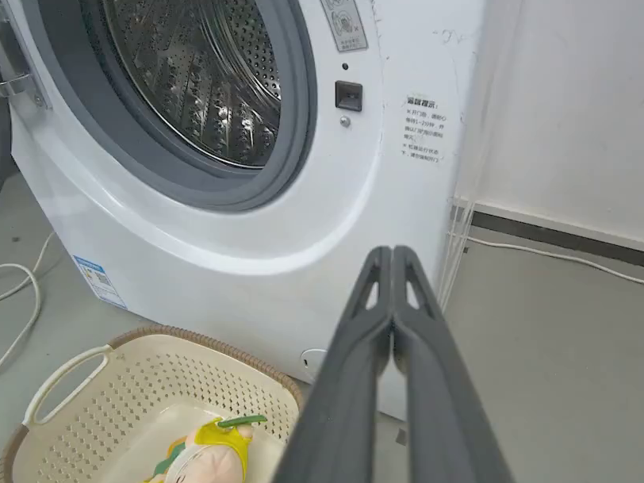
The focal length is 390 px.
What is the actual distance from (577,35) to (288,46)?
0.583 m

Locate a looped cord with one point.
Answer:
[37,296]

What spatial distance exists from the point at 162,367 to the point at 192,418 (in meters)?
0.093

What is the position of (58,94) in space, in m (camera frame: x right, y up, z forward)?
(-0.310, 0.174, 0.499)

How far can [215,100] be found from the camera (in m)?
0.678

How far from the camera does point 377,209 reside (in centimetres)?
34.2

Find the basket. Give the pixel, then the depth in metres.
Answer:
[75,428], 0.534 metres

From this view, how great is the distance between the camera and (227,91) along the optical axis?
27.41 inches

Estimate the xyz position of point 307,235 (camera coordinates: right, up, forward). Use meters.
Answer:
(-0.015, 0.007, 0.433)

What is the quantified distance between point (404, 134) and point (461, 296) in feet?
1.827

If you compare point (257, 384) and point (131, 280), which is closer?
point (257, 384)

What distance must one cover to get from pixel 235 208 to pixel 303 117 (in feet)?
0.533

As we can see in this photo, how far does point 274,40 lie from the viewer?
1.021 ft

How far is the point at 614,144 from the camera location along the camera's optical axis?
2.169 ft

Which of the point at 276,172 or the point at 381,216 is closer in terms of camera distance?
the point at 381,216

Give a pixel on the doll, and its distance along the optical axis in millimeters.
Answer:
(203, 473), 422 millimeters

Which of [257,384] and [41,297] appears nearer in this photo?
[257,384]

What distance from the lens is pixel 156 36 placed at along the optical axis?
570 mm

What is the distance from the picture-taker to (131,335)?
0.560 meters

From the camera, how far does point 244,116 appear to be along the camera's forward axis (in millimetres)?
692
